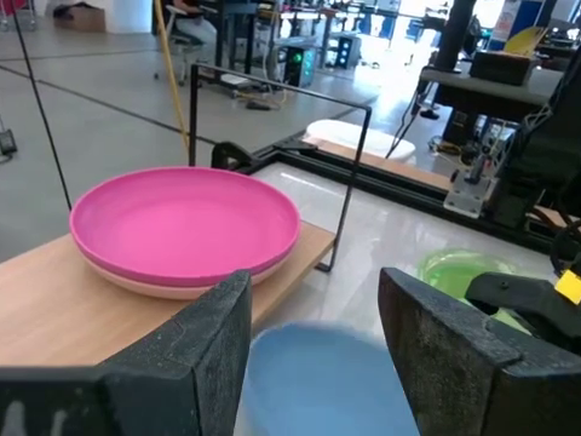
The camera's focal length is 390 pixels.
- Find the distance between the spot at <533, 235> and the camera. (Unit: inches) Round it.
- 21 in
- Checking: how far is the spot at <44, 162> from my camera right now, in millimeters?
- 2360 mm
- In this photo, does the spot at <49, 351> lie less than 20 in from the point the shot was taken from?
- yes
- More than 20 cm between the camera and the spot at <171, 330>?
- no
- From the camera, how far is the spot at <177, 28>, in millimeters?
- 4133 mm
